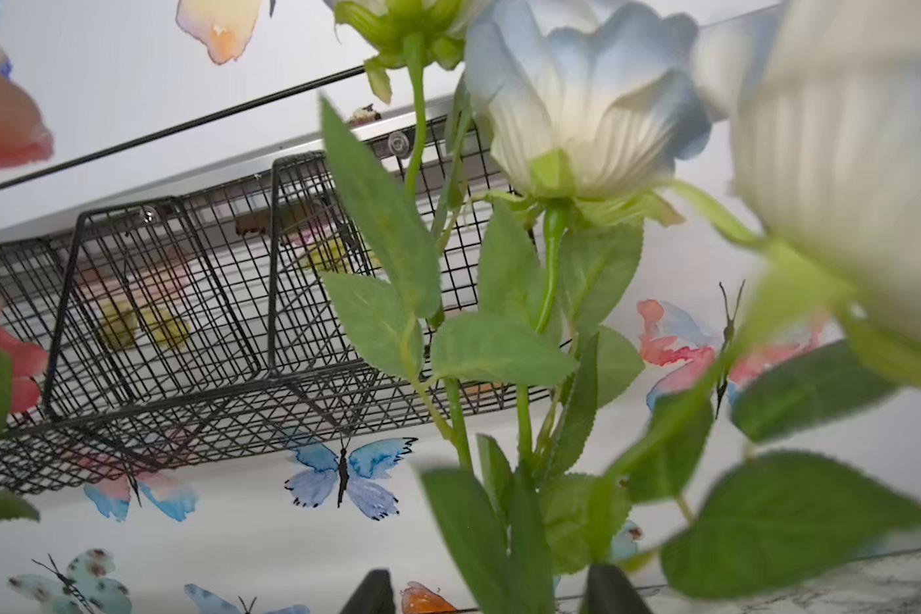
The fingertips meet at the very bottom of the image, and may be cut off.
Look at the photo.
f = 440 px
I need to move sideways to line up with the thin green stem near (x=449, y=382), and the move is 1.2 centimetres to the left.
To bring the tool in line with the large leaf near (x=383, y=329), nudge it left.
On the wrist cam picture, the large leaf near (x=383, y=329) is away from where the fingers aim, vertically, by 2.3 centimetres up.
